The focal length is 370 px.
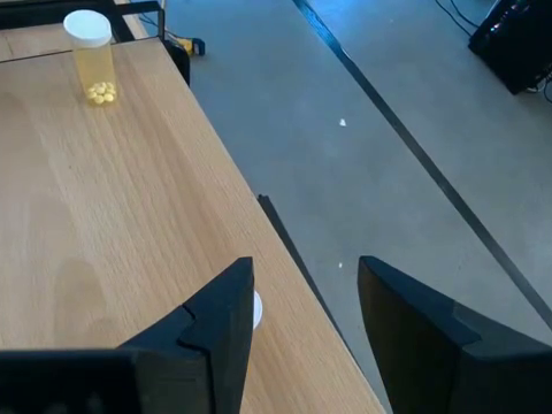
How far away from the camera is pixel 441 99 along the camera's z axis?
2.027 metres

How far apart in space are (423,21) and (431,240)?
62.44 inches

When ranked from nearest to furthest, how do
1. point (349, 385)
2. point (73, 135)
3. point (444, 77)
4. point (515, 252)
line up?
point (349, 385)
point (73, 135)
point (515, 252)
point (444, 77)

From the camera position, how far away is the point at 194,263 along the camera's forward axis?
0.240 m

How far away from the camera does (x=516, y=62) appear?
2196 mm

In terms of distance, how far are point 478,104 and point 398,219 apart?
3.420 feet

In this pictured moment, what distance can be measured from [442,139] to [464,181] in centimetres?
24.7

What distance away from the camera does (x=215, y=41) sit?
179.5cm

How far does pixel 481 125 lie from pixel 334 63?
0.869m

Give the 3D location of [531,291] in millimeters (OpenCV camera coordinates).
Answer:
(1083, 358, 1561)

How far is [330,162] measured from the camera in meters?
1.619

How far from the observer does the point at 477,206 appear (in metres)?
1.716

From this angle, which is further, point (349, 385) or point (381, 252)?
point (381, 252)

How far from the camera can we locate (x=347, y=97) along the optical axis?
1.849 m

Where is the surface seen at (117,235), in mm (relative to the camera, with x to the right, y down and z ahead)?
(-100, 18, 235)

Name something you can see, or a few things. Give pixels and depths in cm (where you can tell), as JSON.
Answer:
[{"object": "white cap", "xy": [255, 309]}, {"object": "yellow bottle", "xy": [87, 58], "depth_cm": 24.2}]

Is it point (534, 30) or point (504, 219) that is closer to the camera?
point (504, 219)

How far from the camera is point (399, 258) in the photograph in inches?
58.08
